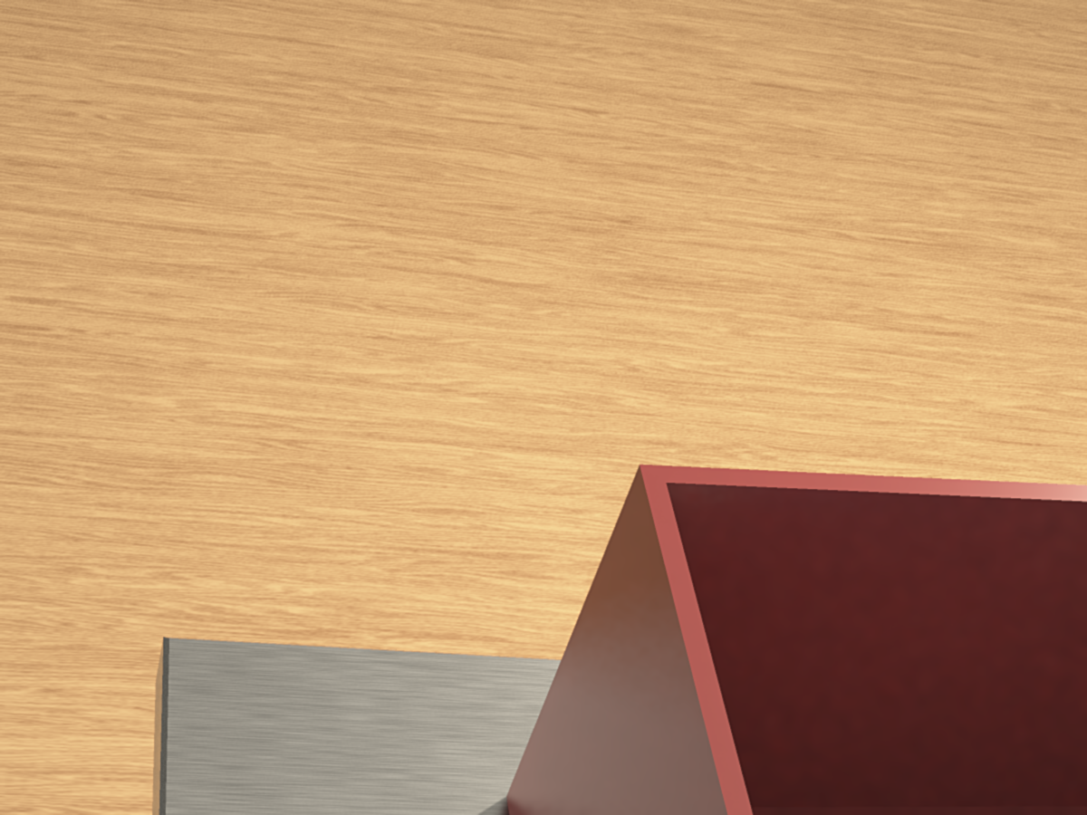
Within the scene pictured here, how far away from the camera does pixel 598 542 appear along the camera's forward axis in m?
2.058

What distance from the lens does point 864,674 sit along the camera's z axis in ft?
2.152

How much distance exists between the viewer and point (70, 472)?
6.420ft

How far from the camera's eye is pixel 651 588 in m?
0.556

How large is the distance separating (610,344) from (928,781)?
1.578m

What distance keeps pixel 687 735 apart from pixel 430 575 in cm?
146.1

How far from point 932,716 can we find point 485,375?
60.21 inches

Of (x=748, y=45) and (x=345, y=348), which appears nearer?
(x=345, y=348)

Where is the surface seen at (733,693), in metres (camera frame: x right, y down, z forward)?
(0.062, 0.093, 0.652)

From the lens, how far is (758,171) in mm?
2576

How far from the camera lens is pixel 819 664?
2.125 feet

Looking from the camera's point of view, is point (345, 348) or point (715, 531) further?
point (345, 348)

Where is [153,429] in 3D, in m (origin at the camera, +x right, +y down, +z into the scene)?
(-0.392, 0.022, 2.021)

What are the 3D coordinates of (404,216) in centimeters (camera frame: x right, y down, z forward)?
(-16.2, -22.2, 234.6)

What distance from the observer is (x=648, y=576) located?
560 mm

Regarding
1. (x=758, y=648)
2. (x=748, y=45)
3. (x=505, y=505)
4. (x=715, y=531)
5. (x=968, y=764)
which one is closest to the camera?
(x=715, y=531)

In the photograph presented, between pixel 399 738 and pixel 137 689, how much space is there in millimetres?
1157

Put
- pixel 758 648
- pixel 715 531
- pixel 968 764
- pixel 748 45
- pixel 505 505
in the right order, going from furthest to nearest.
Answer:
pixel 748 45, pixel 505 505, pixel 968 764, pixel 758 648, pixel 715 531

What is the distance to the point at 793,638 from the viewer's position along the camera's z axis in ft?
2.084

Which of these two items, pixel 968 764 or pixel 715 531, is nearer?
pixel 715 531

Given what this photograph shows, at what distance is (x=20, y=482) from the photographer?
1.934 m

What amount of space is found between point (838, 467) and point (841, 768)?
5.065ft

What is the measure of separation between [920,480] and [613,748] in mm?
120
